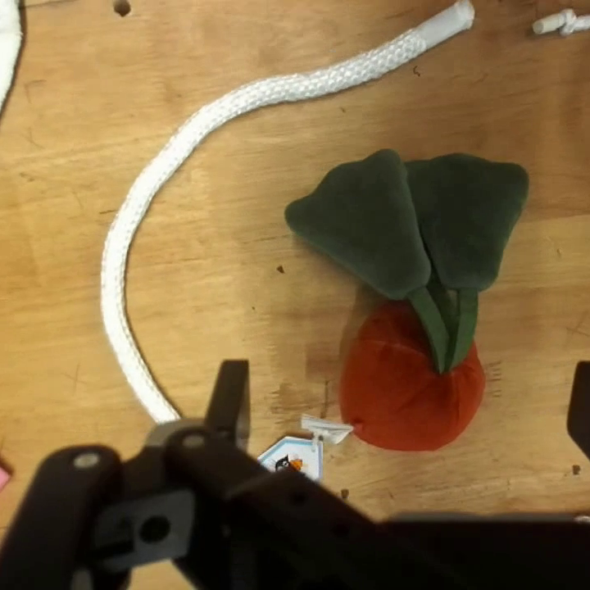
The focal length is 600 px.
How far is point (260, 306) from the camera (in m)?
0.355
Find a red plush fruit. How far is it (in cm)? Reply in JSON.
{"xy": [407, 406], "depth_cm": 29.8}
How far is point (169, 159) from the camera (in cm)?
33.2
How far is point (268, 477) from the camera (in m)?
0.096
